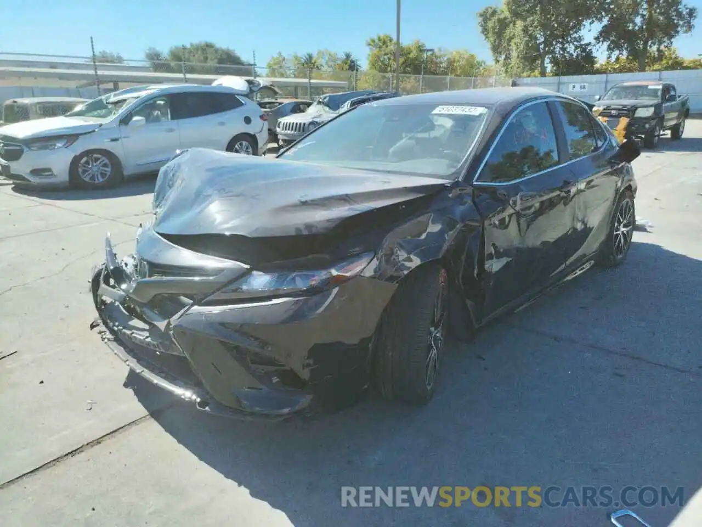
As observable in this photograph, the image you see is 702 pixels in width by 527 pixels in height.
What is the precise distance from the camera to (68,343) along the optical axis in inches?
148

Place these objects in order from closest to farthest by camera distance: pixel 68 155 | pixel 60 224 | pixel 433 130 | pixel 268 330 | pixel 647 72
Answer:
pixel 268 330 → pixel 433 130 → pixel 60 224 → pixel 68 155 → pixel 647 72

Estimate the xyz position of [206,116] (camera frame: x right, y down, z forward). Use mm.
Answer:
(-2874, -2929, 11031)

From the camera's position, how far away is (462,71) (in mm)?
79938

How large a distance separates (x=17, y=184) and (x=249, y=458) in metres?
9.43

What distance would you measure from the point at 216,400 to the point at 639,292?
154 inches

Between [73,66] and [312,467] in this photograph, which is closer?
[312,467]

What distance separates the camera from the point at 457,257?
300cm

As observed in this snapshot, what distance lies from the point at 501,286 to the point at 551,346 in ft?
2.44

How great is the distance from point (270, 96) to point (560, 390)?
1985 centimetres

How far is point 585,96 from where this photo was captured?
34375mm

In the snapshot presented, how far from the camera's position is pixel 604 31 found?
3972 centimetres

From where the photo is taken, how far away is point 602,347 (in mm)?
3797

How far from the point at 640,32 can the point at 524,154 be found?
42.4 metres

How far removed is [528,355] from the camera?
3.66 m

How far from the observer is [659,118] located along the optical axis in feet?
50.2

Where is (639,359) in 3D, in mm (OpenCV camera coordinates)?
(1890, 630, 3631)

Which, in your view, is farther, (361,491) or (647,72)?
(647,72)

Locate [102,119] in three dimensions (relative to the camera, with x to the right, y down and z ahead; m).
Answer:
(-4.39, -2.53, 9.78)

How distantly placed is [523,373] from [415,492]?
1315mm

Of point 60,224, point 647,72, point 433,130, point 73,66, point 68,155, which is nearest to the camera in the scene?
point 433,130

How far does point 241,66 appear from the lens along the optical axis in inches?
819

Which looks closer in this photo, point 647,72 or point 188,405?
point 188,405
